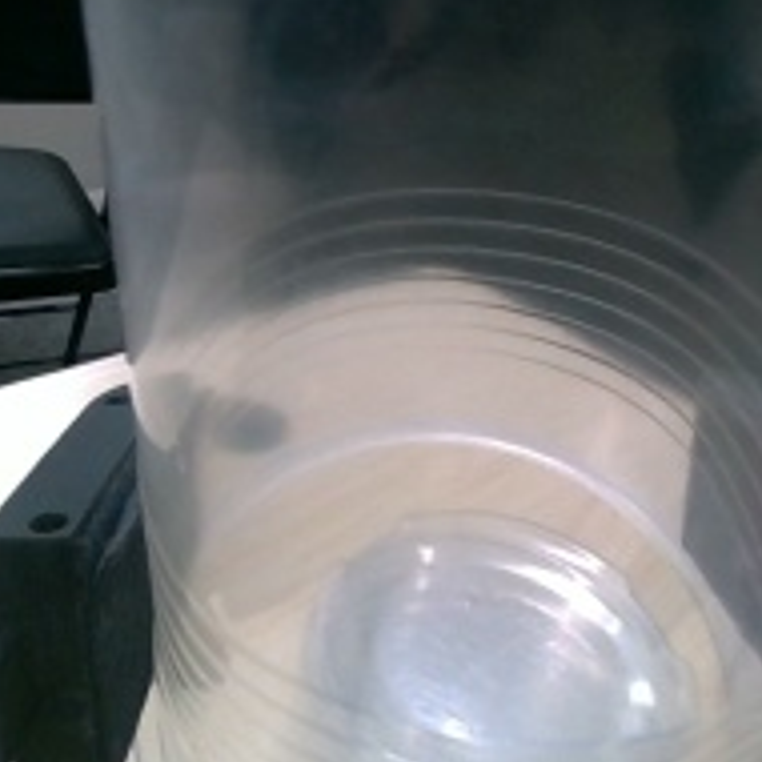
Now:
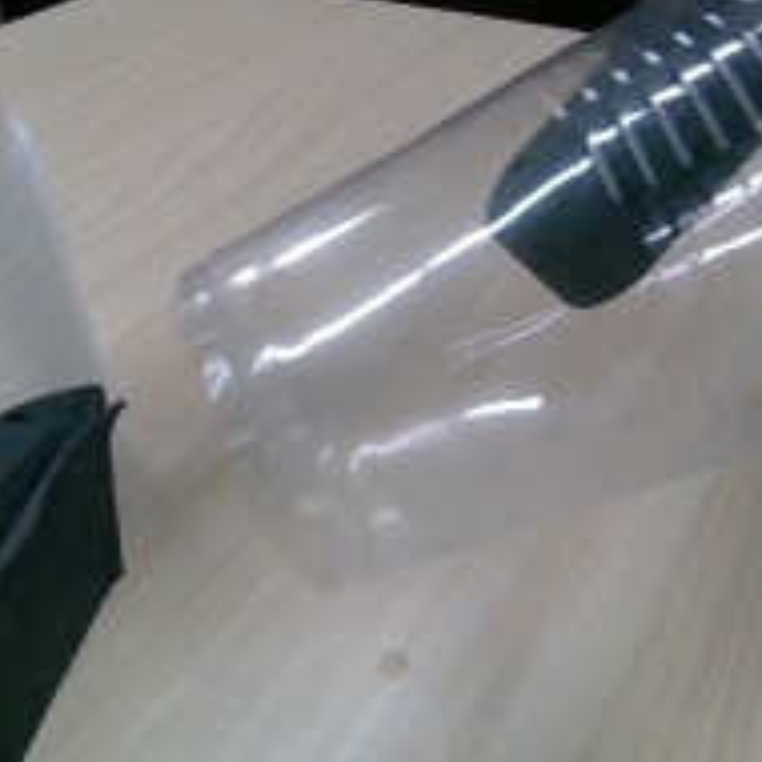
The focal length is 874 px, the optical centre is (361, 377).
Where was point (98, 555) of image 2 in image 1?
on the gripper
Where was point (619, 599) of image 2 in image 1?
out of view
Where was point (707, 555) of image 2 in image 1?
out of view
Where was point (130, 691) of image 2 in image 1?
out of view
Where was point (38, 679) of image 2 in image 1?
on the gripper
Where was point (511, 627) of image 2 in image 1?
out of view
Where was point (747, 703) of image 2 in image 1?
out of view
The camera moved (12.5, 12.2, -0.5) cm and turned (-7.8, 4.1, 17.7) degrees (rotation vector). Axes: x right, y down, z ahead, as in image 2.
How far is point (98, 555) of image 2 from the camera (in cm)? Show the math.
Match in image 1: it moves with the camera, so can't triangulate
Depth ≈ 9.1 cm
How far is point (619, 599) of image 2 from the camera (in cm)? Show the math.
Match in image 1: out of view, so can't triangulate
Depth ≈ 20.3 cm
